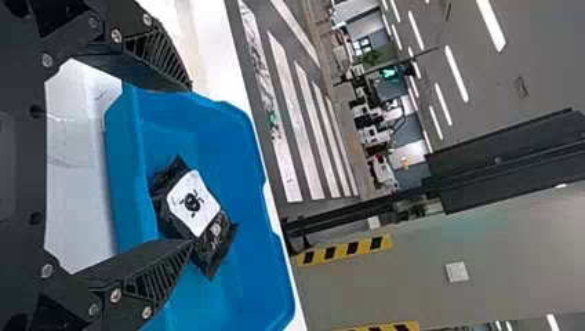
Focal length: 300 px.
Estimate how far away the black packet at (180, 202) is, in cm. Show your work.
Physical size ≈ 13.2 cm
Opposite edges: (156, 174), (226, 256)
Size in pixels = √((226 - 156)² + (256 - 174)²) = 108 px
Distance = focal length × physical size / size in pixels = 300 × 13.2 / 108 = 36.7 cm
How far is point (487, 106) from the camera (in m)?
5.09
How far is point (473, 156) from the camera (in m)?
1.52
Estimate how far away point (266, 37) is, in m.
3.58
